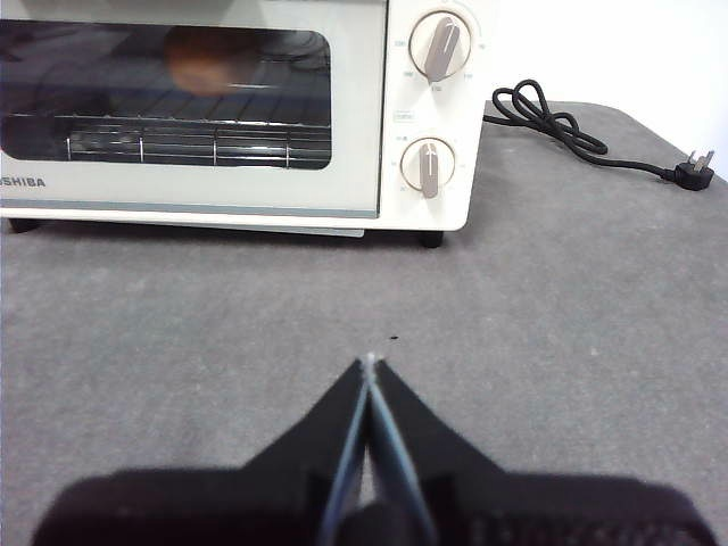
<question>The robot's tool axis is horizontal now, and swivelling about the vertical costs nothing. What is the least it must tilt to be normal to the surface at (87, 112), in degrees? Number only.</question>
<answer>0</answer>
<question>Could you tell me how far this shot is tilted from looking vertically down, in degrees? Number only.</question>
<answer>55</answer>
